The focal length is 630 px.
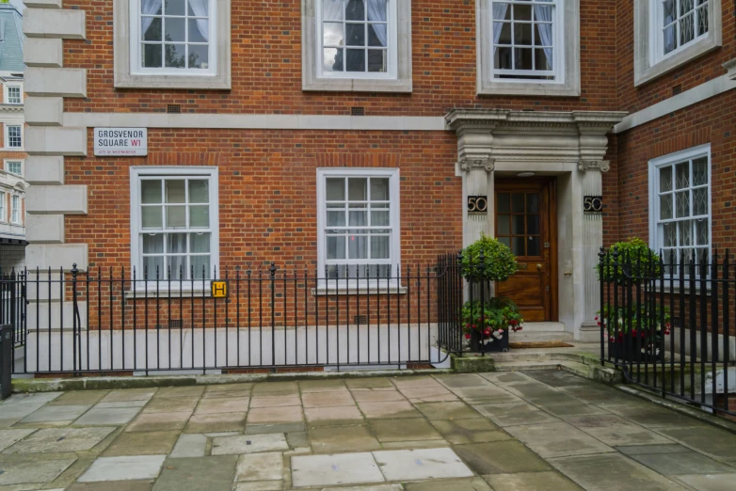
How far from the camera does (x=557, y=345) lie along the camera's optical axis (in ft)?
31.7

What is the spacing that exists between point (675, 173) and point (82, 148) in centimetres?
878

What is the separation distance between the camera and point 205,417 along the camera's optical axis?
21.3ft

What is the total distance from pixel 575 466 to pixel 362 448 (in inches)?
67.9

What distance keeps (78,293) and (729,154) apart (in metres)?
9.27

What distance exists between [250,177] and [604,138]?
18.5 feet

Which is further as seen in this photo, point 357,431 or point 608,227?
point 608,227

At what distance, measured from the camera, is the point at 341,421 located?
6.23 m

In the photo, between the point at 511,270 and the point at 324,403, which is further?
the point at 511,270

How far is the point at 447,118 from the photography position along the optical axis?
391 inches

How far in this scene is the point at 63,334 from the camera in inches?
365

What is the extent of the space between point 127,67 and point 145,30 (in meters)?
0.69

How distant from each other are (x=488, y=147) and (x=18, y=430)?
23.8ft

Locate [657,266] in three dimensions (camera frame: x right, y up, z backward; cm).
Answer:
(319, -23, -694)

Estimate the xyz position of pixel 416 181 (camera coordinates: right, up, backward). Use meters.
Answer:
(0.77, 1.02, -10.00)

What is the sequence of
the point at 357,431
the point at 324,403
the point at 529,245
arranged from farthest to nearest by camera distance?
the point at 529,245
the point at 324,403
the point at 357,431

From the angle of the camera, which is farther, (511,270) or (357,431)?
(511,270)

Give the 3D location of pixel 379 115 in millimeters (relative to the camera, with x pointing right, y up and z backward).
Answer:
(186, 2062, -9953)

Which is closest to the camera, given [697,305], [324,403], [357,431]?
[357,431]

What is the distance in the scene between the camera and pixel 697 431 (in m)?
5.70

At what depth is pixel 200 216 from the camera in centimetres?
977

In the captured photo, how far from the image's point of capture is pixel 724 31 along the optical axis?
321 inches

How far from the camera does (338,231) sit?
10.0 meters
